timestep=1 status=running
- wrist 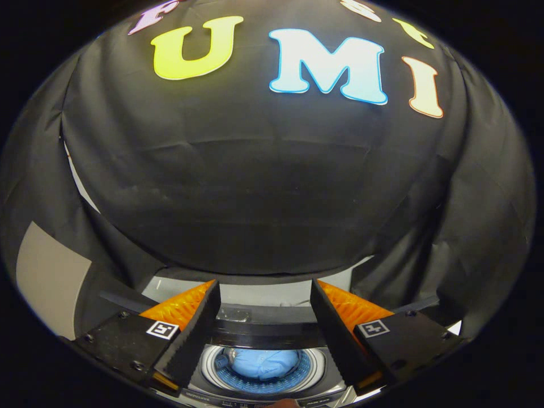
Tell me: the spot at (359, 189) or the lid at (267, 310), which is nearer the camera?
the lid at (267, 310)
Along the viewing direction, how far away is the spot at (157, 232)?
79.0cm
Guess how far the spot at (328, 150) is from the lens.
57.7cm
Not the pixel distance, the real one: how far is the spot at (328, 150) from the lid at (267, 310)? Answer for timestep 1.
55.4cm
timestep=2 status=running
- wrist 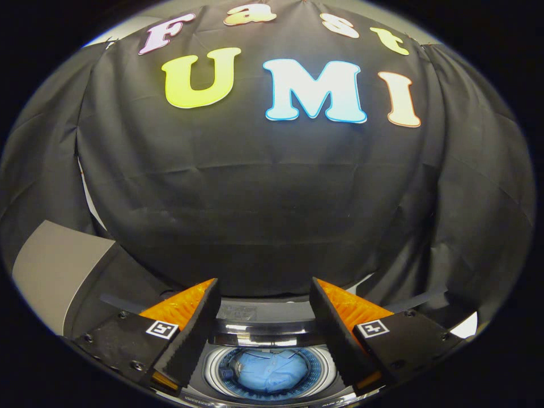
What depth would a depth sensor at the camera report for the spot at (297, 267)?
88.8cm
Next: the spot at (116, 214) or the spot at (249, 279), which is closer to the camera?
the spot at (116, 214)
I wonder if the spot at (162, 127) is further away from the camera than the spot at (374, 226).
no
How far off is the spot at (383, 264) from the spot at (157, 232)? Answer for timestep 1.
123.7cm
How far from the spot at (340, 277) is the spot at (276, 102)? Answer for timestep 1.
115.4cm
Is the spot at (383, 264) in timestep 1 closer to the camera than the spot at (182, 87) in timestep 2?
no
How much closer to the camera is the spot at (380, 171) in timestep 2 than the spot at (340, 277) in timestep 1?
41.9cm
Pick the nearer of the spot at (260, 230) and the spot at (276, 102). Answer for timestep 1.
the spot at (276, 102)
